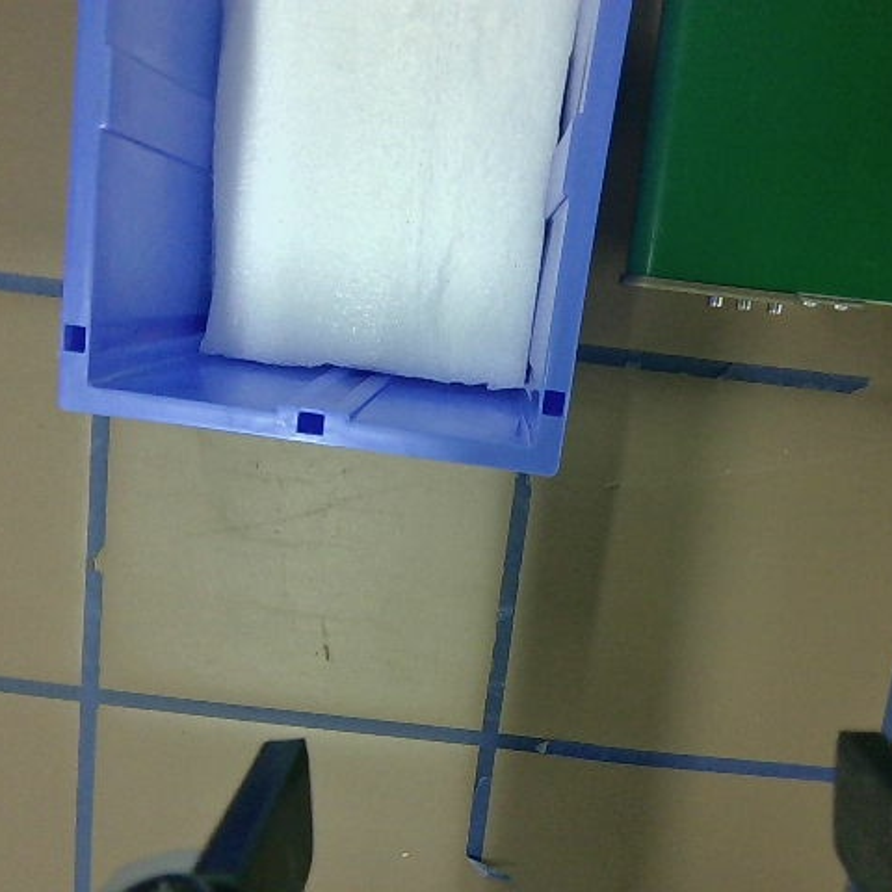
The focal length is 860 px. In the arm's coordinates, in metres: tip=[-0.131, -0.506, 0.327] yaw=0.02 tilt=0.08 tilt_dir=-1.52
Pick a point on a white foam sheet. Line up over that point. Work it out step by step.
White foam sheet: pixel (385, 144)
Spot straight below the gripper: (520, 444)
Gap right in the picture ≈ -0.066 m
Gap up in the picture ≈ 0.157 m
Picture right, in the arm's axes = (cos(yaw), sin(yaw)) = (cos(0.02), sin(0.02)) = (1.000, 0.020)
Picture up, in the arm's axes = (-sin(yaw), cos(yaw)) = (-0.020, 1.000)
Move = gap right × picture right + gap up × picture up = -0.066 × (1.000, 0.020) + 0.157 × (-0.020, 1.000) = (-0.069, 0.156) m
Goal = tip + move = (-0.131, -0.506) + (-0.069, 0.156) = (-0.200, -0.350) m
Length of the move = √((-0.069)² + 0.156²) = 0.171 m
Lined up before the move (within 0.02 m)? 0.171 ≥ 0.02, so no
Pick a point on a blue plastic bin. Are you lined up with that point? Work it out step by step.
Blue plastic bin: pixel (142, 196)
Spot straight below the gripper: (520, 444)
Gap right in the picture ≈ -0.160 m
Gap up in the picture ≈ 0.126 m
Picture right, in the arm's axes = (cos(yaw), sin(yaw)) = (cos(0.02), sin(0.02)) = (1.000, 0.020)
Picture up, in the arm's axes = (-sin(yaw), cos(yaw)) = (-0.020, 1.000)
Move = gap right × picture right + gap up × picture up = -0.160 × (1.000, 0.020) + 0.126 × (-0.020, 1.000) = (-0.163, 0.123) m
Goal = tip + move = (-0.131, -0.506) + (-0.163, 0.123) = (-0.294, -0.383) m
Length of the move = √((-0.163)² + 0.123²) = 0.204 m
Lined up (within 0.02 m)? 0.204 ≥ 0.02, so no
